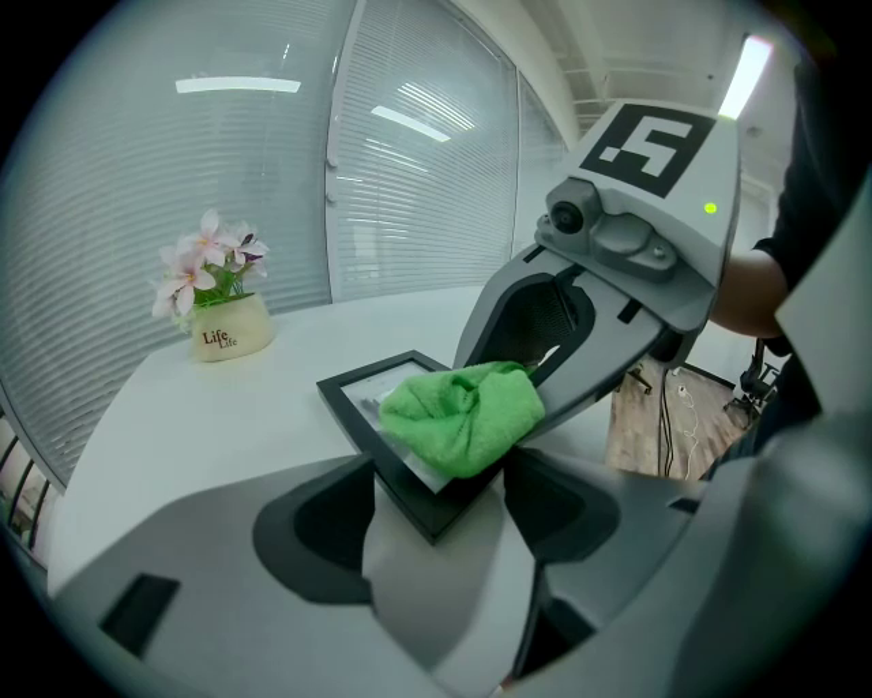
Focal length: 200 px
### How wide is the green cloth where the fingers would close on it? Answer in centimetres.
4.5cm

